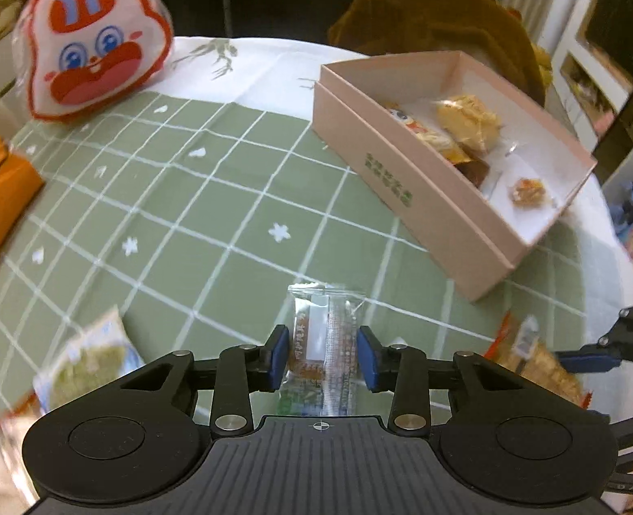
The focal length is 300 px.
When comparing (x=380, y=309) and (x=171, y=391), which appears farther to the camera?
(x=380, y=309)

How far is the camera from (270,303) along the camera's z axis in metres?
0.182

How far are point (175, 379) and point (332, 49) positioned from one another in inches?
16.61

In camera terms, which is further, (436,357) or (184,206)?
(184,206)

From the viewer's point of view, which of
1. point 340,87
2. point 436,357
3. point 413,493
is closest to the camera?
point 413,493

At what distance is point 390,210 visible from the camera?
22.1 centimetres

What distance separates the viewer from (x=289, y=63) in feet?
1.064

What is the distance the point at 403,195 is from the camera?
0.654 ft

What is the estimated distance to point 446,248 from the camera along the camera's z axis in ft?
0.615

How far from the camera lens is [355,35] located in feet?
1.827

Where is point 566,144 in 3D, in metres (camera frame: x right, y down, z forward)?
(0.253, -0.116, 0.214)

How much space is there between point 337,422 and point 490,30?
729 mm

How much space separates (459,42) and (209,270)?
656mm

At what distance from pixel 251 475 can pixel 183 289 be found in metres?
0.157

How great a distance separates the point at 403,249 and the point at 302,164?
10.5 cm

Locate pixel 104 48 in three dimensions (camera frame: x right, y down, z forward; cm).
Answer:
(-24.9, -24.4, 22.4)

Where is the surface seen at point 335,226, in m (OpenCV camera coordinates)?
(0.013, -0.021, 0.212)

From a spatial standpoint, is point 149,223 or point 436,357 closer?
point 436,357

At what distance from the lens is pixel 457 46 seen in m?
0.482

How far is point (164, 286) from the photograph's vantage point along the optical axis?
182 mm

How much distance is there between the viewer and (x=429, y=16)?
0.473m

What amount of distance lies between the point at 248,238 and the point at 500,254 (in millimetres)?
159

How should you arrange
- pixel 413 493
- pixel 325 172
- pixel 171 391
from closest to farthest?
pixel 413 493 < pixel 171 391 < pixel 325 172
